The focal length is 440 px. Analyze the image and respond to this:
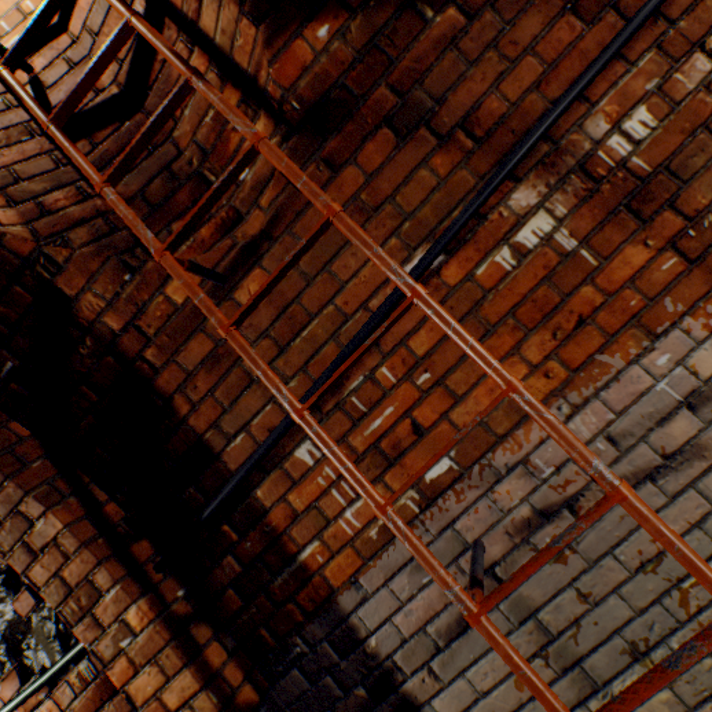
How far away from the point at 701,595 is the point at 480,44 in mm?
1820

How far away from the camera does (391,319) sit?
107 centimetres

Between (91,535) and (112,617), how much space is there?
0.93ft

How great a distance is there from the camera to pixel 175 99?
132 centimetres

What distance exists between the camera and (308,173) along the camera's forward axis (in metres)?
1.50

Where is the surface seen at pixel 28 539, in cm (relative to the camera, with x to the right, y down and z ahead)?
(-113, 63, 155)

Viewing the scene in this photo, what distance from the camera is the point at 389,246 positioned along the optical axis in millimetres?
1507

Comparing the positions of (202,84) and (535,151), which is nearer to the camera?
(202,84)

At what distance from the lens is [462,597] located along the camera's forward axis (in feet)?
3.24

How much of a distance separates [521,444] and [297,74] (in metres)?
1.39

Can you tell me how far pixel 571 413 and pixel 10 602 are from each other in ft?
7.55

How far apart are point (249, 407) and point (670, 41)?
1792 millimetres

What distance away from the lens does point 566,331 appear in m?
1.38

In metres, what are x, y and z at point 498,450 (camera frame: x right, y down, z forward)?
(0.47, 0.31, 1.43)

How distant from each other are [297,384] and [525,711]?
1296mm

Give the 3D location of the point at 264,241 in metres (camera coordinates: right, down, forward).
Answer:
(-0.31, -0.40, 1.55)

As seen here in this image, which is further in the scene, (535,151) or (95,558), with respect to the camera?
(95,558)

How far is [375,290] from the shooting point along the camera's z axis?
152 cm

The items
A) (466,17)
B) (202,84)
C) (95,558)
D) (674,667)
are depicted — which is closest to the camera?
(674,667)

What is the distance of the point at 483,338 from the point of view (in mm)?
1447

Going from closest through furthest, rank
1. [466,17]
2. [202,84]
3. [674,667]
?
1. [674,667]
2. [202,84]
3. [466,17]

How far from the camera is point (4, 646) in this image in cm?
185

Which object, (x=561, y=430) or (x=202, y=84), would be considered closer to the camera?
(x=561, y=430)
